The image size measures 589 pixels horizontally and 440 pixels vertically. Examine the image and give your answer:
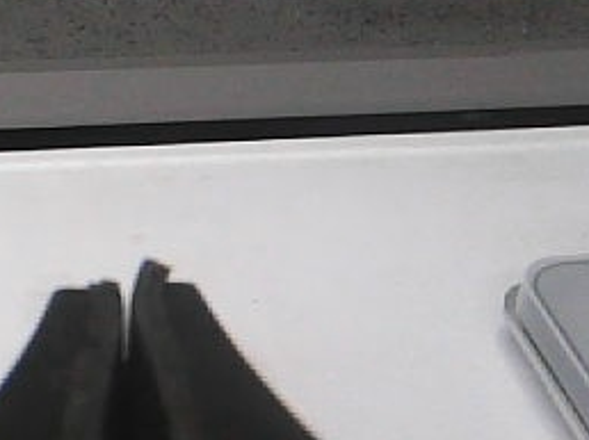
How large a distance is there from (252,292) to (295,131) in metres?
0.143

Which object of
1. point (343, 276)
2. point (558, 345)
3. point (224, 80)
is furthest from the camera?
point (224, 80)

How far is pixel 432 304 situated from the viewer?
0.528 m

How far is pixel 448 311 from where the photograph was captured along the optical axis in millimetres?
525

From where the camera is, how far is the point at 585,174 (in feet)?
2.063

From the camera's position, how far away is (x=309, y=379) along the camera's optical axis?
0.480 metres

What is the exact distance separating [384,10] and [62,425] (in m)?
0.522

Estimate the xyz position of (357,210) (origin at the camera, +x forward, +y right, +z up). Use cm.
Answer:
(58.2, 3.1, 0.5)

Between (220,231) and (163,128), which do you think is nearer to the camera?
(220,231)

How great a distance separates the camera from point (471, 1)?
1.969 ft

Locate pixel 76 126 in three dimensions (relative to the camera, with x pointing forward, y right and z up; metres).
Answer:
(0.602, -0.118, 0.050)

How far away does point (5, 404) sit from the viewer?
0.306 feet

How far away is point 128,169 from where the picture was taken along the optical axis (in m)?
0.592

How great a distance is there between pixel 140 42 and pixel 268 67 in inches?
2.90

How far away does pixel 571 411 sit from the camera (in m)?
0.453

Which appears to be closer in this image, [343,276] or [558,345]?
[558,345]

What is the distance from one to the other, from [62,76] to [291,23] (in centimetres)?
12.4

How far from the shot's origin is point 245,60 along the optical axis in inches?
23.55

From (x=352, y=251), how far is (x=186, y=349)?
0.450 metres

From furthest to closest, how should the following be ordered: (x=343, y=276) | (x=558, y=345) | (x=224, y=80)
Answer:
1. (x=224, y=80)
2. (x=343, y=276)
3. (x=558, y=345)

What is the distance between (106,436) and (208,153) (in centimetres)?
52.2

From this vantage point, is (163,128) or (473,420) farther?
(163,128)

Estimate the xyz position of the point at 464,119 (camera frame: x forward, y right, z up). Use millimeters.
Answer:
(657, 96, 58)
